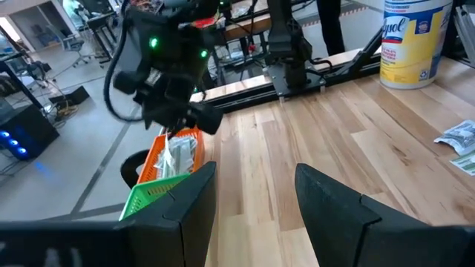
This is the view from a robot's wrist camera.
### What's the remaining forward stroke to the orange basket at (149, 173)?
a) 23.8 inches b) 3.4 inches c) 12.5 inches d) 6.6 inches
c)

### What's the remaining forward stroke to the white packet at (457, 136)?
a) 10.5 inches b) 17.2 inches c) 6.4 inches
a)

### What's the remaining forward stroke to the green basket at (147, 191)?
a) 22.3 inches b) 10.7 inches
b)

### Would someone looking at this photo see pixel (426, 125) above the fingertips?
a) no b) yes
b)

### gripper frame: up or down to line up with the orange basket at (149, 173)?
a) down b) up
a)

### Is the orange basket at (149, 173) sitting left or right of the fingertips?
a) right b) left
b)

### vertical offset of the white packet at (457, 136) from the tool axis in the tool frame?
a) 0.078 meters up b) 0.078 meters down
b)

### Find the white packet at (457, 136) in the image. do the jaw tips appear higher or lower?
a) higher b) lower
b)

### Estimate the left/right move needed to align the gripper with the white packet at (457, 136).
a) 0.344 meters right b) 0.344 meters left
a)

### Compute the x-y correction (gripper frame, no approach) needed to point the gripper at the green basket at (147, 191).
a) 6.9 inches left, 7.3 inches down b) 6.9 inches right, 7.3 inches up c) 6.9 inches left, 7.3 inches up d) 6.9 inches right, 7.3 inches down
a)

